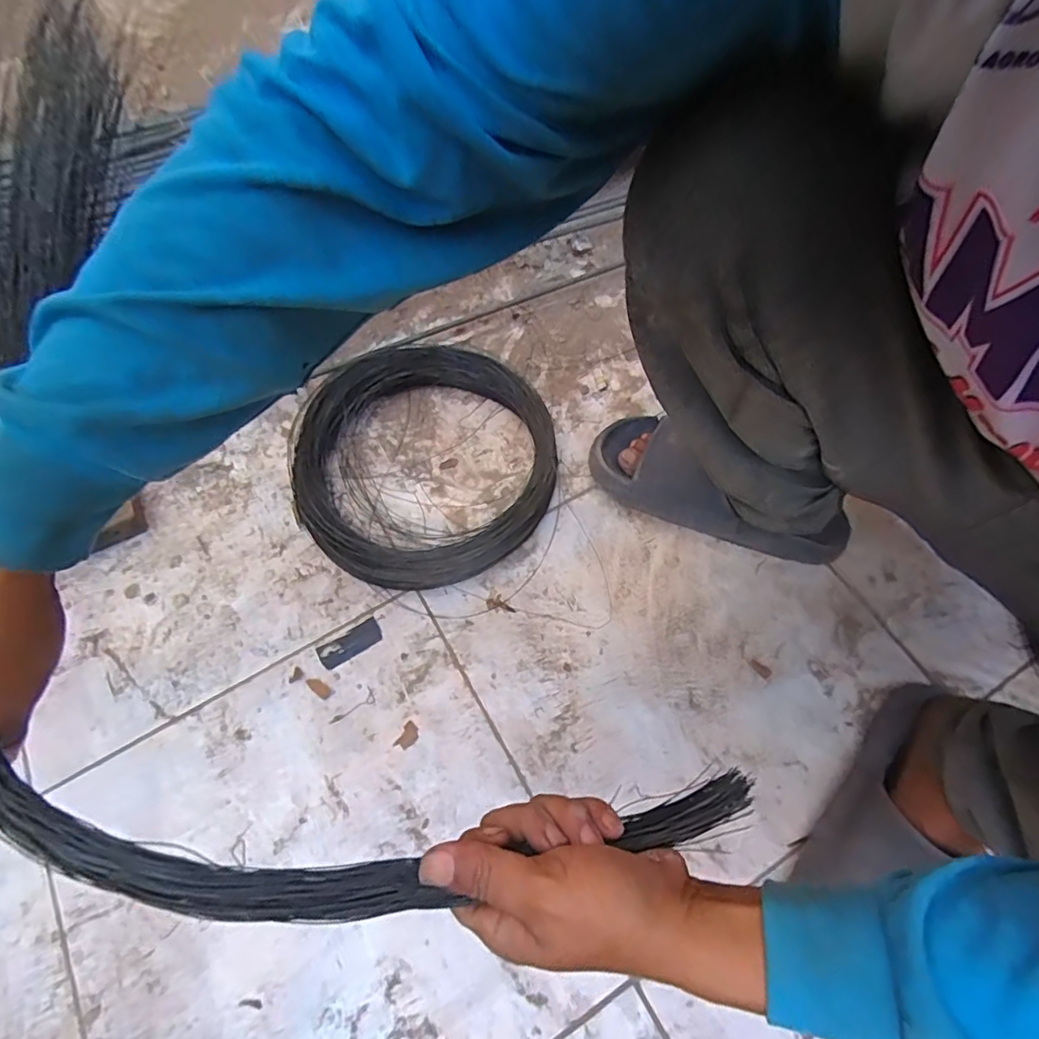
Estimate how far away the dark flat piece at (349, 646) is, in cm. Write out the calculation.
Edge pixels: (320, 661), (380, 627)
Actual span ≈ 7.2 cm
Apparent span = sqrt((380 - 320)^2 + (661 - 627)^2) = 69 px
Focal length ≈ 560 px
Depth = focal length * actual span / apparent span = 560 * 7.2 / 69 = 58.4 cm
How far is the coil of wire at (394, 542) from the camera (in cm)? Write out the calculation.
Edge pixels: (289, 467), (558, 467)
Actual span ≈ 31.2 cm
Apparent span = 558 - 289 = 269 px
Depth = focal length * actual span / apparent span = 560 * 31.2 / 269 = 65.0 cm
